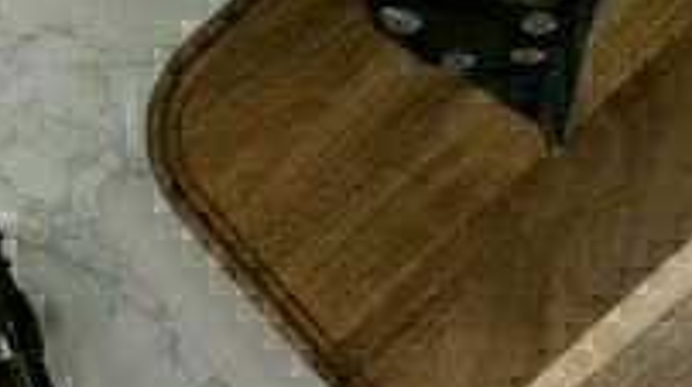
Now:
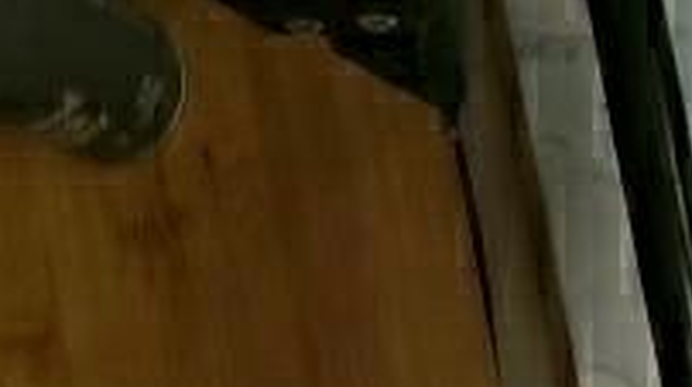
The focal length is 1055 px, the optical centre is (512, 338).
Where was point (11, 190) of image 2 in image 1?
out of view
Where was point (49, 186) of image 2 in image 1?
out of view
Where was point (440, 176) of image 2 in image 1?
out of view
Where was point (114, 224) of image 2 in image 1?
out of view
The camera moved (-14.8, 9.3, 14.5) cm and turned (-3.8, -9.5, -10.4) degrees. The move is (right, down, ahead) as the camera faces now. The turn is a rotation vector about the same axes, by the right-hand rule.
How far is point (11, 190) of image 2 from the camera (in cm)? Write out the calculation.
In image 1: out of view, so can't triangulate
Depth by eye ≈ 29.0 cm
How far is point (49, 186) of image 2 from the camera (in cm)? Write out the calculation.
In image 1: out of view, so can't triangulate
Depth by eye ≈ 28.8 cm
